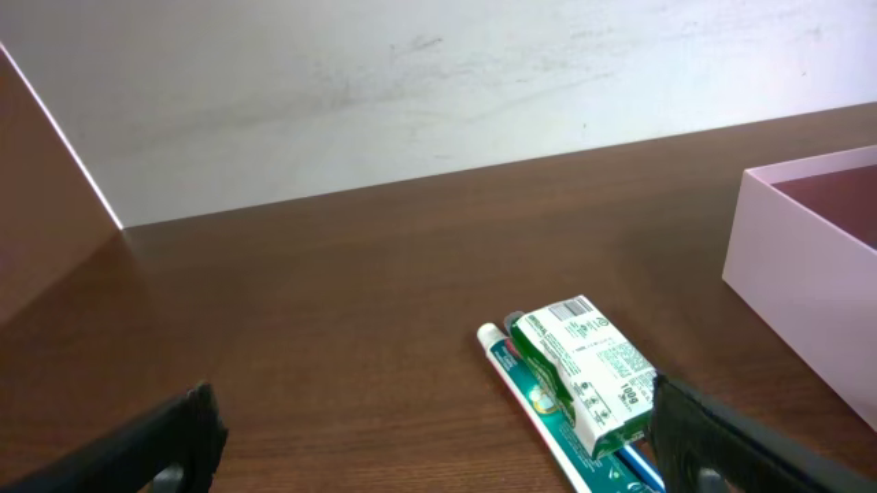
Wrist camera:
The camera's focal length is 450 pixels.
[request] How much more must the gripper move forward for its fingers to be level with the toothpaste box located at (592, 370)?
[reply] It's 0.118 m.
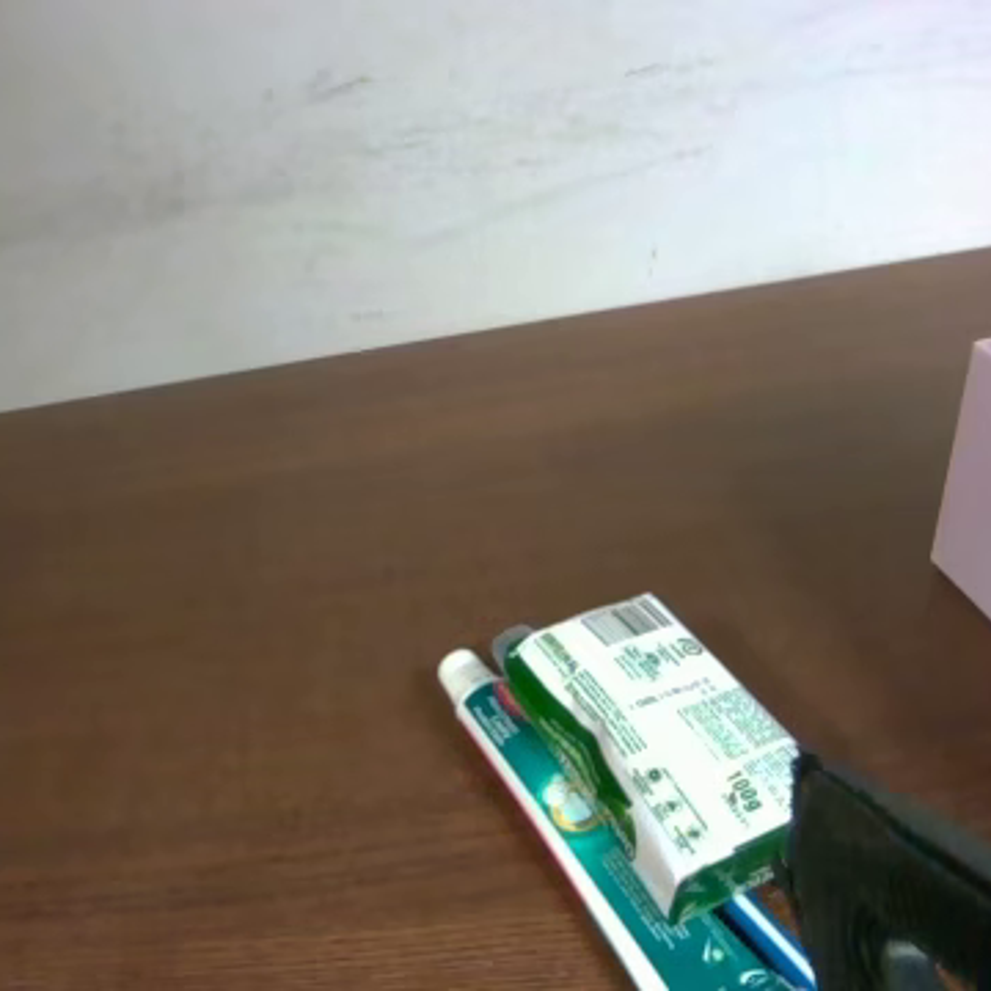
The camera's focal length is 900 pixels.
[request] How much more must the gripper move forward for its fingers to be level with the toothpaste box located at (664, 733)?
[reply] It's 0.121 m.
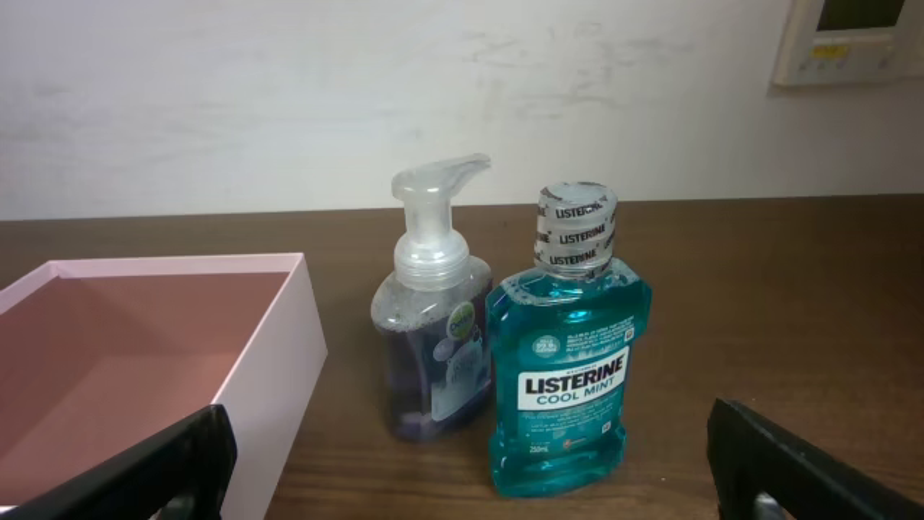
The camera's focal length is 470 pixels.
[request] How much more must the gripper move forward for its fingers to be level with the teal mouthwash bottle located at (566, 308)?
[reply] It's 0.101 m.
